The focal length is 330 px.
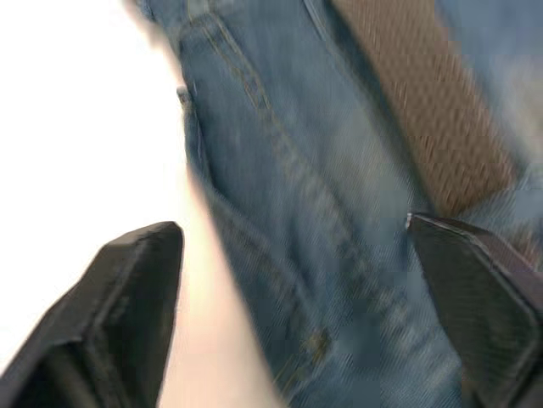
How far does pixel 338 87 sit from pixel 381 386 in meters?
0.114

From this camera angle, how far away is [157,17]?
17.4 centimetres

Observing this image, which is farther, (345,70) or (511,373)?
(345,70)

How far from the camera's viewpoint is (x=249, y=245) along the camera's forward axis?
12.9 centimetres

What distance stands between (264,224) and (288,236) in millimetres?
11

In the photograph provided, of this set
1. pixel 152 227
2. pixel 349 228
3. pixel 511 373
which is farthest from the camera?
pixel 349 228

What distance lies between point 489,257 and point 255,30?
0.142m

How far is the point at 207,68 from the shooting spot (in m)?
0.158

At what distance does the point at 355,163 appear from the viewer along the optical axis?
5.09 inches

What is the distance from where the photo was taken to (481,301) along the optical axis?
6.6 centimetres

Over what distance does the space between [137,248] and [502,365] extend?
76mm

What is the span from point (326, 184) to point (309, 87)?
4.6cm

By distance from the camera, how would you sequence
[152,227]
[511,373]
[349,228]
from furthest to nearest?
[349,228]
[152,227]
[511,373]

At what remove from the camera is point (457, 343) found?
2.87 inches

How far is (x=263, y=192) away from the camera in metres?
0.135

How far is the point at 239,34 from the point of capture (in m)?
0.160

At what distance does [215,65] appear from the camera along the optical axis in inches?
6.20

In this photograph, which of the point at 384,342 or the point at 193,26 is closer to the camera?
the point at 384,342

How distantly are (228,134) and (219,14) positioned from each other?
0.067 meters

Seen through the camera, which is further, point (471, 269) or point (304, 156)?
point (304, 156)

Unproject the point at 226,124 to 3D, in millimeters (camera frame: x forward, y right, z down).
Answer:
(149, -20, -34)

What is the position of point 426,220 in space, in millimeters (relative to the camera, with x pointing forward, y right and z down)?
(88, 41, 5)

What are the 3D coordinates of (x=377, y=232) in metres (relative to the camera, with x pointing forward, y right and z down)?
(0.120, 0.038, 0.011)
